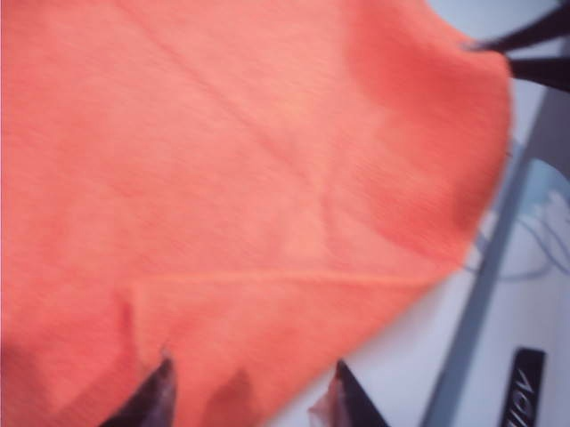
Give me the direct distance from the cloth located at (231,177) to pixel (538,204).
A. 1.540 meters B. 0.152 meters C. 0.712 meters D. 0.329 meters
D. 0.329 meters
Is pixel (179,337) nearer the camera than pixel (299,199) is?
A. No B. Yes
B. Yes
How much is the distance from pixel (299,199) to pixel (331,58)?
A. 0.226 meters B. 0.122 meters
B. 0.122 meters
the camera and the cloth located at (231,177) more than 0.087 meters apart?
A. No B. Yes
B. Yes
